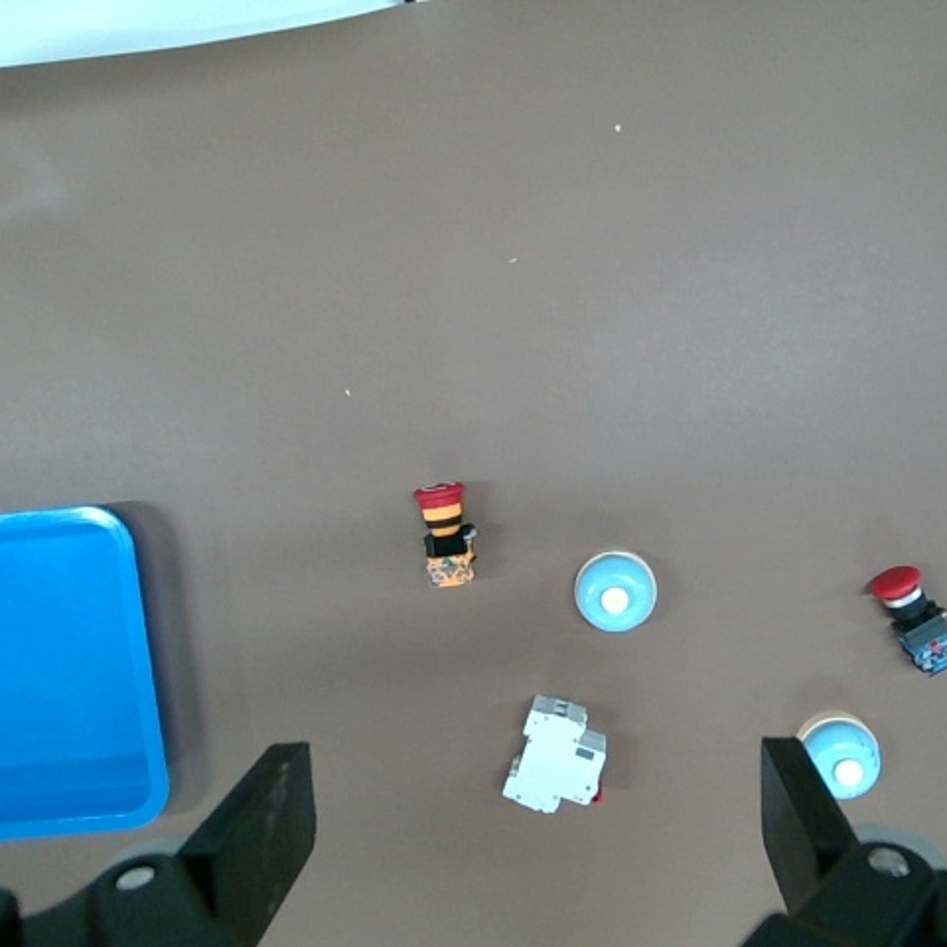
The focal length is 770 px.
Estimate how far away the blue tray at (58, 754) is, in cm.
62.7
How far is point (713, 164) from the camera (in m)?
0.579
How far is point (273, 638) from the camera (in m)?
0.624
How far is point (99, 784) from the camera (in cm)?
63.6
